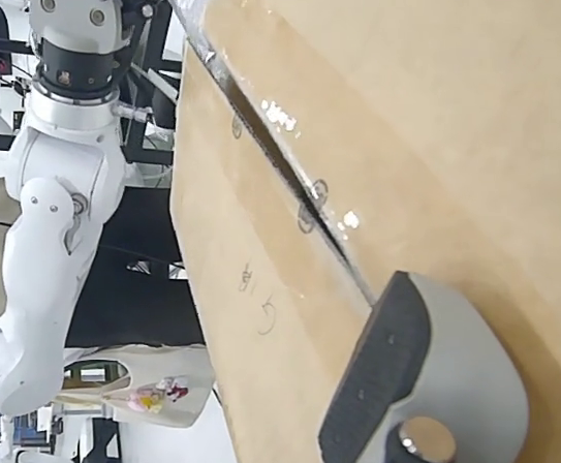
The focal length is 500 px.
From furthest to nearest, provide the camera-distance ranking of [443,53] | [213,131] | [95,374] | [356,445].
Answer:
[95,374], [213,131], [443,53], [356,445]

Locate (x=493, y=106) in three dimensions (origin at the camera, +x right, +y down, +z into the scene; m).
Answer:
(0.042, -0.025, 0.112)

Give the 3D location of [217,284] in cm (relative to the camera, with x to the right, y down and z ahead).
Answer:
(-3.1, 2.8, 25.0)

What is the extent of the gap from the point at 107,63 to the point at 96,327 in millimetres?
574

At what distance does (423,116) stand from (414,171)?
0.044 ft

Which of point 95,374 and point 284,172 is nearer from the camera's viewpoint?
point 284,172

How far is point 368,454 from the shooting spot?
0.260 ft

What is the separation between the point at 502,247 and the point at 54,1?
0.359 metres

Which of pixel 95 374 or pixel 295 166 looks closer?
pixel 295 166

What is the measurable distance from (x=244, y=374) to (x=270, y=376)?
2.5 cm

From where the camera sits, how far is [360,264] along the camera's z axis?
0.501 feet

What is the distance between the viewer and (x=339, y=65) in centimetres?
16.7

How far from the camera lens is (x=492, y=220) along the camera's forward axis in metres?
0.110

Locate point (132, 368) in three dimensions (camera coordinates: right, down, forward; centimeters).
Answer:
(-36.4, 35.2, 120.2)

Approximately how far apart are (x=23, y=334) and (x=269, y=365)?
35.2 centimetres

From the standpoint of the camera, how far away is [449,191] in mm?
122

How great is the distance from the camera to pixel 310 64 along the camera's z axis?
0.596 feet

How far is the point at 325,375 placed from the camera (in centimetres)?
16.4

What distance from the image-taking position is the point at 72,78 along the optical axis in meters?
0.369

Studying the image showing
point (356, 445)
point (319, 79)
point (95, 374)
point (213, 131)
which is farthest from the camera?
point (95, 374)

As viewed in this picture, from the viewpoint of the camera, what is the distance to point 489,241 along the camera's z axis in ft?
0.361

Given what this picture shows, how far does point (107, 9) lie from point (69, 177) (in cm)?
14.7

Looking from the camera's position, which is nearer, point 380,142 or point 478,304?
point 478,304
